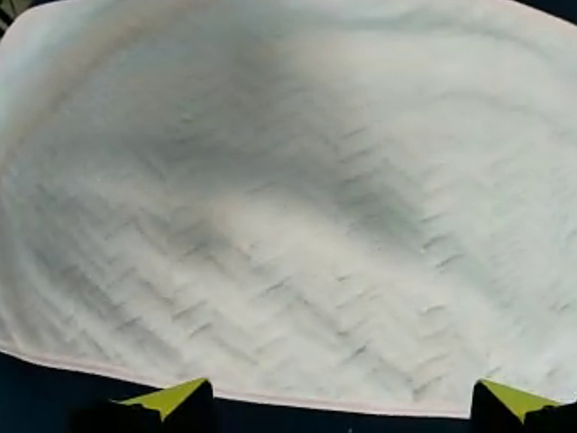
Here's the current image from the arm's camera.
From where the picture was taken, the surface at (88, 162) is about 24.8 cm away.
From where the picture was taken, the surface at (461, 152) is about 21.9 cm away.
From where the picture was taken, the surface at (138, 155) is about 24.2 cm away.
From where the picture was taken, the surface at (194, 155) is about 23.7 cm away.
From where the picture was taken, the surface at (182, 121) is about 24.3 cm away.
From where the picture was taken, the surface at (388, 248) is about 21.2 cm away.
